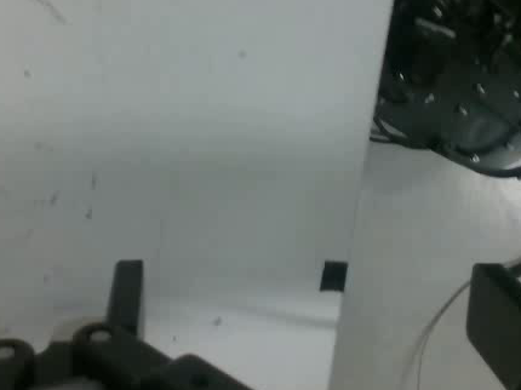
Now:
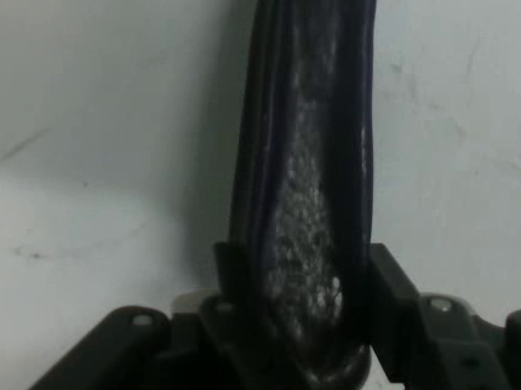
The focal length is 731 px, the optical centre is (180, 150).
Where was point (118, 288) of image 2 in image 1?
out of view
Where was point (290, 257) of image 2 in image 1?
out of view
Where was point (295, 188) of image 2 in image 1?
out of view
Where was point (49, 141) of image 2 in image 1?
out of view
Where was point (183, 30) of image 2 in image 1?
out of view
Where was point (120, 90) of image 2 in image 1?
out of view
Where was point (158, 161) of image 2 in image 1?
out of view
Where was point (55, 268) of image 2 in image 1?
out of view
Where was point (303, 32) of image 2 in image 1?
out of view
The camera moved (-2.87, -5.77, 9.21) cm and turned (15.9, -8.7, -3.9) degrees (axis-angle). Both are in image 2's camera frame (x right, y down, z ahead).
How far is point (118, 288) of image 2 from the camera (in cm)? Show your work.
Match in image 1: out of view, so can't triangulate
Depth: about 24.6 cm
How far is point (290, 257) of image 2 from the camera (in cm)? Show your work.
Match in image 1: out of view, so can't triangulate
Depth: about 17.4 cm
